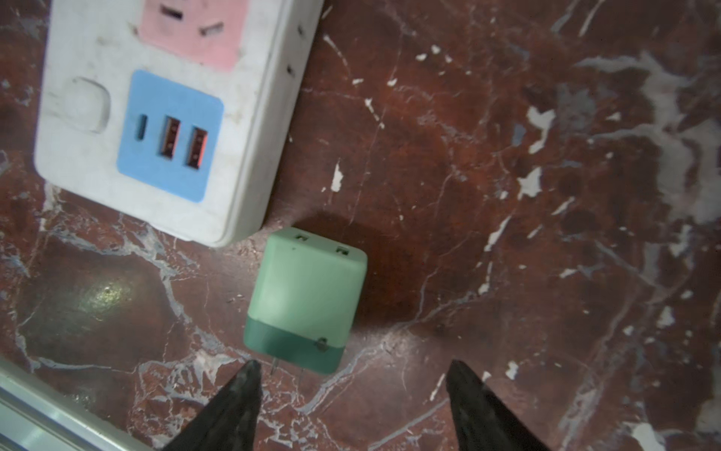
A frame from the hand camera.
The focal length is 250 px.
(1) Which side of the photo is the white power strip located at (156, 117) on, right or left?
Solution: Left
(2) If a tool sweeps the white power strip located at (156, 117) leftward in the camera image, does the white power strip located at (156, 117) get closer to the plug located at (308, 301)?
Solution: No
(3) Once the picture is rotated 180 degrees, which would have the smaller top-origin y pixel value, the plug located at (308, 301) or the white power strip located at (156, 117)?
Solution: The plug
(4) If the items were numbered upward starting from the bottom of the picture, which of the plug located at (308, 301) or the white power strip located at (156, 117) gets the larger number?
Solution: The white power strip
